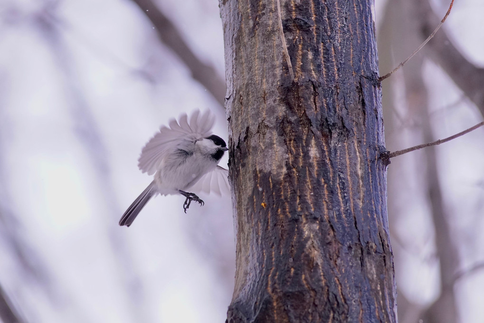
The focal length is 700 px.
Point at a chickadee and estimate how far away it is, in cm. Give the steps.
Location: (182, 162)
Edges: (121, 225), (213, 116)
Size in pixels = √((213 − 121)² + (225 − 116)²) = 143 px
Real size ≈ 11.5 cm
Depth = focal length × real size / size in pixels = 700 × 11.5 / 143 = 56.3 cm
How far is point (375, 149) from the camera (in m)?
0.353
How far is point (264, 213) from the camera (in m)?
0.343
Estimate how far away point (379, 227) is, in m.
0.342
